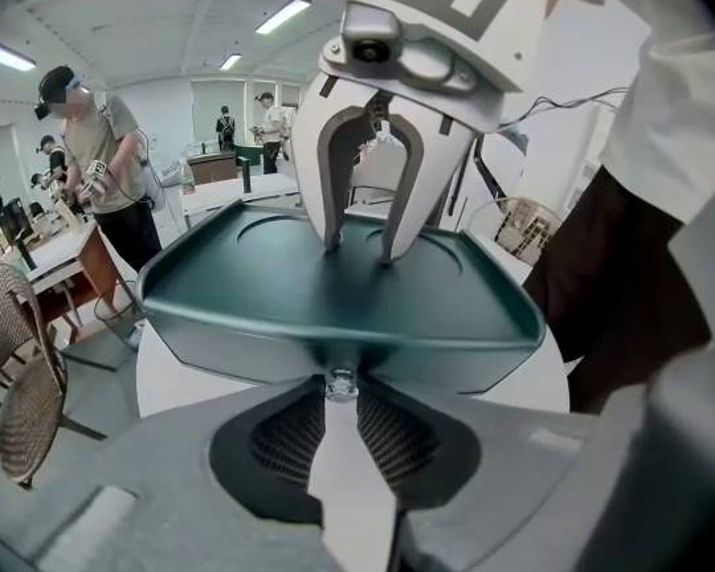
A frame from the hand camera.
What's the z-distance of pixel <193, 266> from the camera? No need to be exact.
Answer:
4 inches
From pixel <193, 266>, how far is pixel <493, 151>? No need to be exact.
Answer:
56 inches
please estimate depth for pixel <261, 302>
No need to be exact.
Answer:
4 inches
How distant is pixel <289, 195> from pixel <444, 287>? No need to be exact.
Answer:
48 inches
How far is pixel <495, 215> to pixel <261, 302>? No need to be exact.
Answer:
61 inches
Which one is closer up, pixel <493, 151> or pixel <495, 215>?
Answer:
Pixel <493, 151>
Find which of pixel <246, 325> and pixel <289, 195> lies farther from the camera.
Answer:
Pixel <289, 195>
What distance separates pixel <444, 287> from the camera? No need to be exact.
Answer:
5 inches
